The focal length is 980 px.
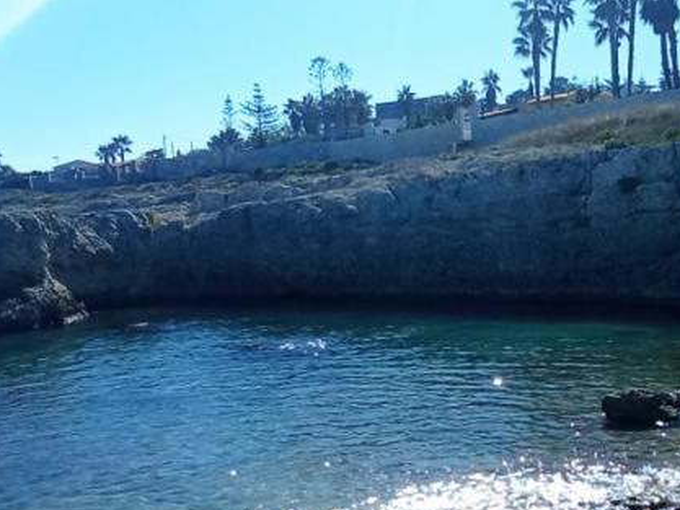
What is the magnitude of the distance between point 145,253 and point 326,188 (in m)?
10.3

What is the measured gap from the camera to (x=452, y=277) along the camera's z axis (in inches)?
1843

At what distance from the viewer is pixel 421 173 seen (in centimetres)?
4987

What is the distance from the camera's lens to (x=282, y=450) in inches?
815

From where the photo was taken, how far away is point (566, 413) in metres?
21.6

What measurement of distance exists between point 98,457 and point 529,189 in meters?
27.1

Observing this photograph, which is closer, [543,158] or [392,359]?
[392,359]

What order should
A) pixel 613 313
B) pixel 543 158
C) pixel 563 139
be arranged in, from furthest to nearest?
pixel 563 139
pixel 543 158
pixel 613 313

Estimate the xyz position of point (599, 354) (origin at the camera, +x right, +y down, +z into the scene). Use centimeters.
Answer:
(792, 302, 2893)

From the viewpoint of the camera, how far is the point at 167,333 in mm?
43183

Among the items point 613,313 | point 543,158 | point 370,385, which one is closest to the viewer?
point 370,385

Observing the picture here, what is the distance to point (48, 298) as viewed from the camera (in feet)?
167

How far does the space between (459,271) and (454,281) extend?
1.89 ft

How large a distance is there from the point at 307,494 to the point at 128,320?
33.4 m

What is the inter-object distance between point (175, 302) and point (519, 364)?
98.5 feet

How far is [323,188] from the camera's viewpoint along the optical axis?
54.3 metres

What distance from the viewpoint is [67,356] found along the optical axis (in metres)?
39.1

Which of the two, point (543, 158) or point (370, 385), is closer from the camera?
point (370, 385)

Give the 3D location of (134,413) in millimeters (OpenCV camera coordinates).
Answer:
(-5046, 4102, 26332)

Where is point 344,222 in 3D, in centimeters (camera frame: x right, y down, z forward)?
(49, -155, 4978)

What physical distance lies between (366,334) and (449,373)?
9792 mm

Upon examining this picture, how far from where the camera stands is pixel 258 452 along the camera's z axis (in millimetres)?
20811
